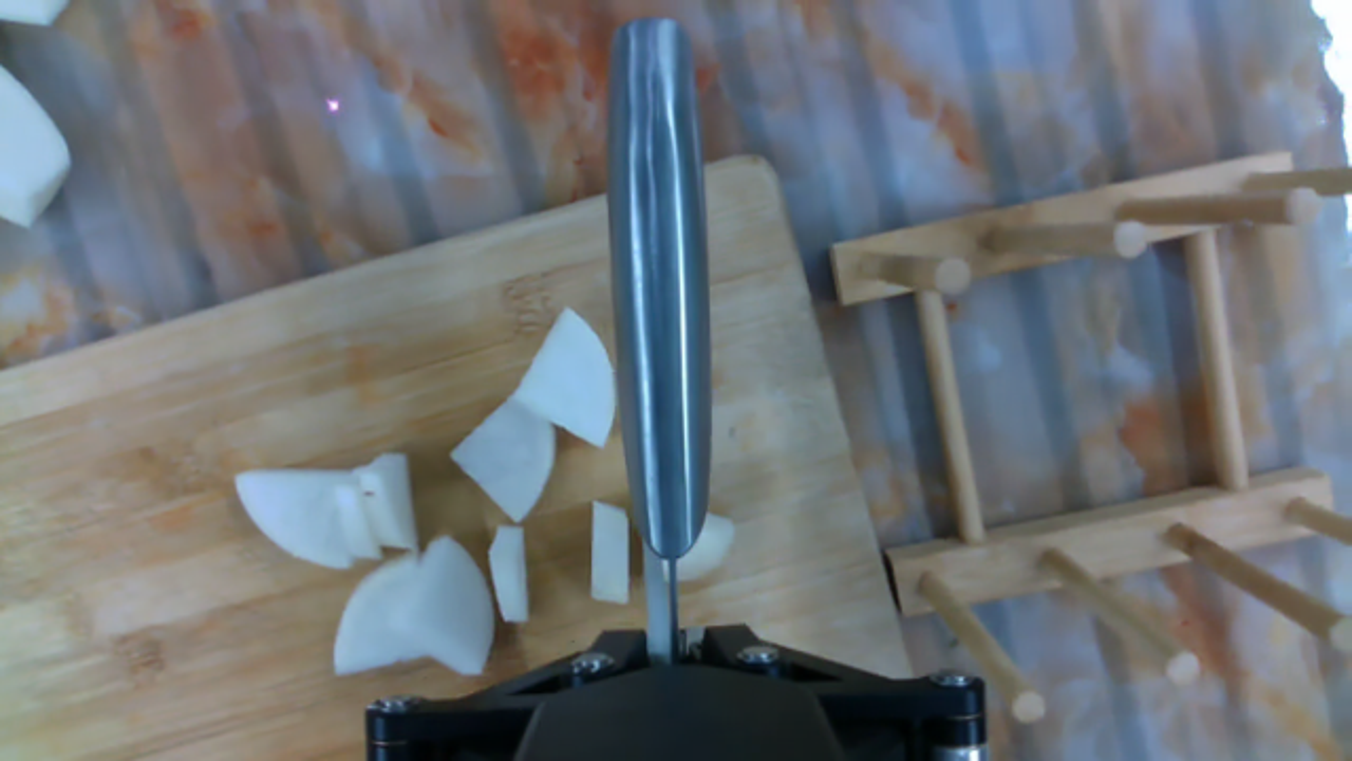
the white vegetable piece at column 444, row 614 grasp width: 3.0 centimeters
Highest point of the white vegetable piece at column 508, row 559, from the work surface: 4.8 centimeters
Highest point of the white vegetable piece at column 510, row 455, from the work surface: 2.5 centimeters
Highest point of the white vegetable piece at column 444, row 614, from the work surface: 3.1 centimeters
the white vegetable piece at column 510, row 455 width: 3.1 centimeters
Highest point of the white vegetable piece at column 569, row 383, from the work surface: 2.5 centimeters
